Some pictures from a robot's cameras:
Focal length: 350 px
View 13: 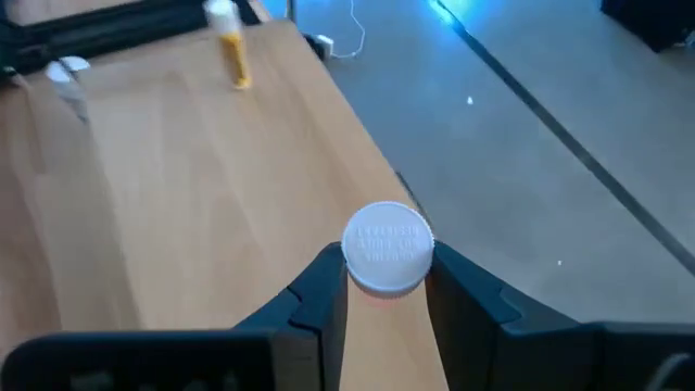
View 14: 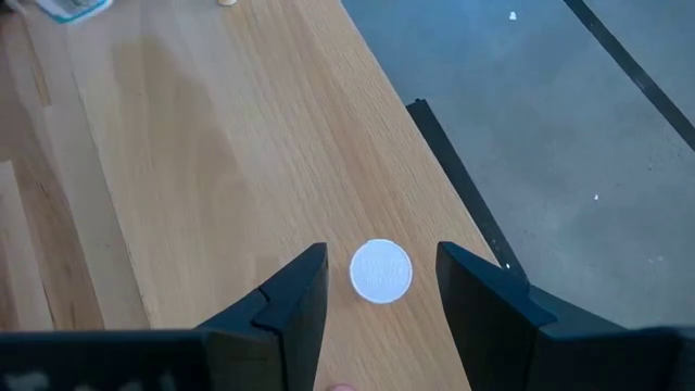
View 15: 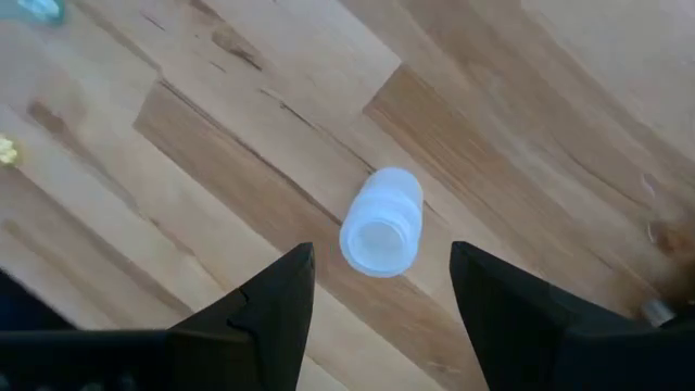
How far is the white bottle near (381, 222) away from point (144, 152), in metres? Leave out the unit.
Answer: 0.170
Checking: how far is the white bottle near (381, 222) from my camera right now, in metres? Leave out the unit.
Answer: 0.127
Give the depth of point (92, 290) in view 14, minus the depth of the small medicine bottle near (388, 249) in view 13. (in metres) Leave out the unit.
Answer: 0.245
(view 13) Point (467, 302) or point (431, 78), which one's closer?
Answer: point (467, 302)
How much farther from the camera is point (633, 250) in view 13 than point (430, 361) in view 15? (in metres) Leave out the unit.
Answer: 1.156
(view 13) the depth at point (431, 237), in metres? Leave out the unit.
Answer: 0.098
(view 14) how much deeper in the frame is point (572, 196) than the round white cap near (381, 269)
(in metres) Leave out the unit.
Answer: 1.107
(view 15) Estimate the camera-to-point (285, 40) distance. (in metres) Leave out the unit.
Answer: 0.179
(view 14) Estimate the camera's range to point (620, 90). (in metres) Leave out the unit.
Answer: 1.383
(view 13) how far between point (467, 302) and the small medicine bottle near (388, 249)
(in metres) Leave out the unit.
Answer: 0.029
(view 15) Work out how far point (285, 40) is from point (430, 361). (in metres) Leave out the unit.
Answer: 0.212
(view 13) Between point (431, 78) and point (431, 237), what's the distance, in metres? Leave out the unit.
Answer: 1.739
